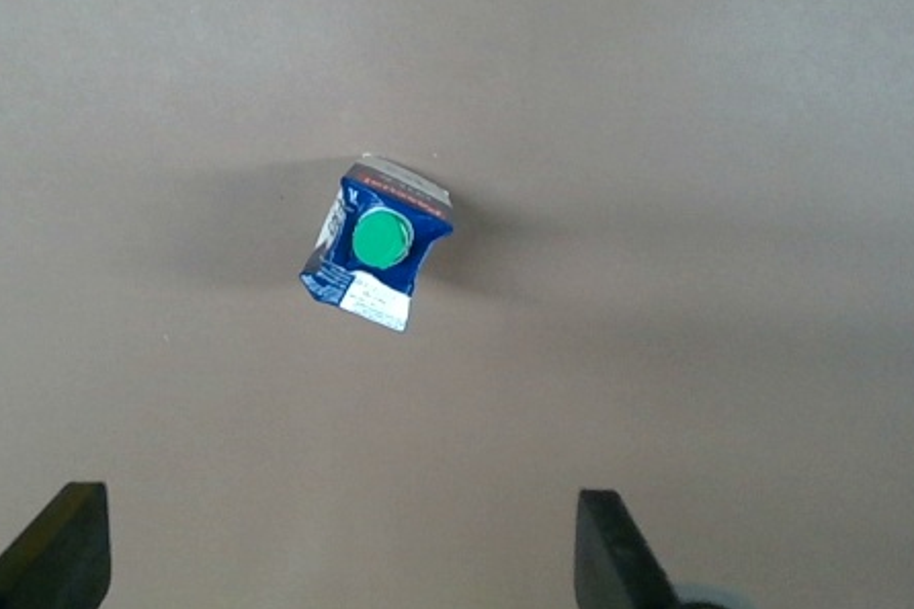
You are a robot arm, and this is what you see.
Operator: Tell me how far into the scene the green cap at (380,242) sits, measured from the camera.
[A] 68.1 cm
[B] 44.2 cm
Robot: B
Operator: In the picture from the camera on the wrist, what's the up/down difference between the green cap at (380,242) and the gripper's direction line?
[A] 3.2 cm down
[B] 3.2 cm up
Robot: B
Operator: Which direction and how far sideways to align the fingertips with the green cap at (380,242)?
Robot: 0.2 cm right
